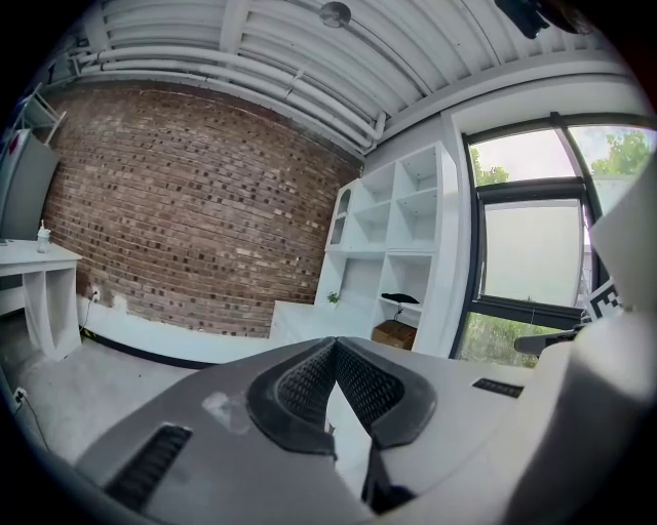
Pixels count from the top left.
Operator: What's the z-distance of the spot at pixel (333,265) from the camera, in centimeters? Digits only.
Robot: 143.8
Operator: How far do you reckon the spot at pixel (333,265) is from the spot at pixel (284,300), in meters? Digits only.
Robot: 0.553
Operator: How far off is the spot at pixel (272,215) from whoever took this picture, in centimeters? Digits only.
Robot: 125.3
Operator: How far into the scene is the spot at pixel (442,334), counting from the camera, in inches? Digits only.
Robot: 27.3
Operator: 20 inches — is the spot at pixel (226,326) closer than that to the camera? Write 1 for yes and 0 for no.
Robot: 0
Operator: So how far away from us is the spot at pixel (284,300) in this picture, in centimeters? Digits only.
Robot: 135.9
